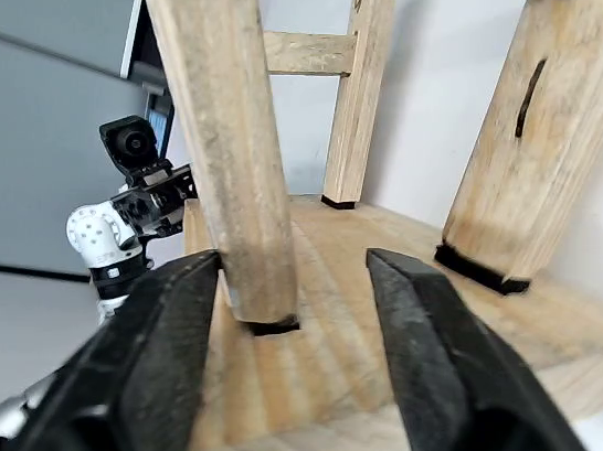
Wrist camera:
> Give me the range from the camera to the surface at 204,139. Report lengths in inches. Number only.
3.4
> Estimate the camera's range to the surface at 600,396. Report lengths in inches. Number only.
4.2
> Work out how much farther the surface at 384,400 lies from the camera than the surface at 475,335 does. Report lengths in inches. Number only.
0.8
